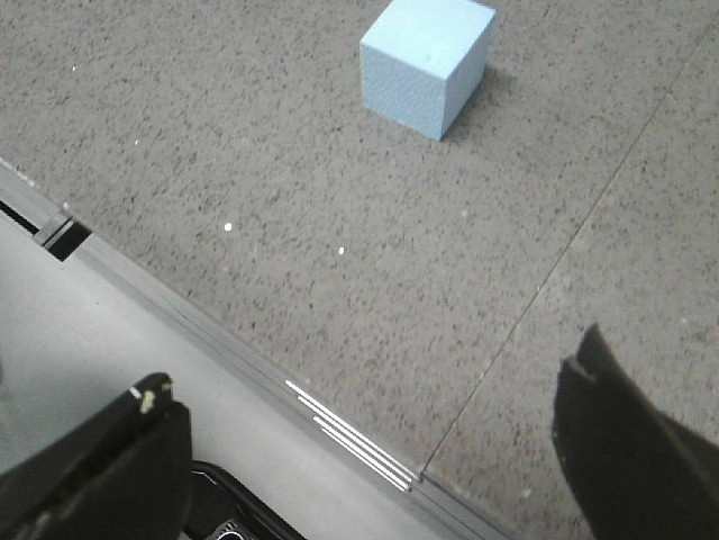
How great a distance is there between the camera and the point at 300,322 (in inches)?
12.53

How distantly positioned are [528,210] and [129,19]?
1.073 ft

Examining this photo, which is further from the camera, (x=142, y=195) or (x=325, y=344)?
(x=142, y=195)

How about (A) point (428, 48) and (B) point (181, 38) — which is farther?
(B) point (181, 38)

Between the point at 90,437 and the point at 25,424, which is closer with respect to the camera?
the point at 90,437

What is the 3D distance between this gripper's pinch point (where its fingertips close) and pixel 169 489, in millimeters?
42

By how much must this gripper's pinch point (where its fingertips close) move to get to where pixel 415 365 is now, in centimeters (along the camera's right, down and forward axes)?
(3.0, 2.8, 18.9)

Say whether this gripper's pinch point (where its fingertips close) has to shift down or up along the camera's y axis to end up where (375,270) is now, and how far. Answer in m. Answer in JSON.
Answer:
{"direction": "up", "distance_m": 0.024}

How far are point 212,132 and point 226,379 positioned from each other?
92.7 cm

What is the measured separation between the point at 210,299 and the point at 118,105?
167 mm

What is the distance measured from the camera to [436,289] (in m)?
0.32

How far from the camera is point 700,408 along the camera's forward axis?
0.29m

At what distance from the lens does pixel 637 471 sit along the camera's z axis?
8.4 centimetres

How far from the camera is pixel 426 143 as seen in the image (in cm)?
36.6

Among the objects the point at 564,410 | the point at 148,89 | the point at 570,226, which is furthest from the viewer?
the point at 148,89

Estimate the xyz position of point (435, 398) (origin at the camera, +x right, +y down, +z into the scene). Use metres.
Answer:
(0.043, 0.076, 0.297)

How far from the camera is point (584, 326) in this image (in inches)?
12.22

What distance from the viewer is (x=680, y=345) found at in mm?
304

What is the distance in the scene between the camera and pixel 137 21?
423mm

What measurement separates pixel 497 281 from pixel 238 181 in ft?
0.57

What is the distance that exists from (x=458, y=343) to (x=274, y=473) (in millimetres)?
939

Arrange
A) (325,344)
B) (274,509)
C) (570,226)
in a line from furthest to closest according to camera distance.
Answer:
(274,509)
(570,226)
(325,344)

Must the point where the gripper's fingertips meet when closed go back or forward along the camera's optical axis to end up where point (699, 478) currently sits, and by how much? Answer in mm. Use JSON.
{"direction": "back", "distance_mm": 45}

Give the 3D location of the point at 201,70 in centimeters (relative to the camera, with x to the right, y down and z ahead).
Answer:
(-11.1, -13.4, 40.0)

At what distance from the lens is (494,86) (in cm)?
38.3

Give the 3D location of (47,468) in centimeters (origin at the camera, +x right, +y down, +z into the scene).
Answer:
(-4.3, 3.0, 7.9)

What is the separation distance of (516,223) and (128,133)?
26.4 centimetres
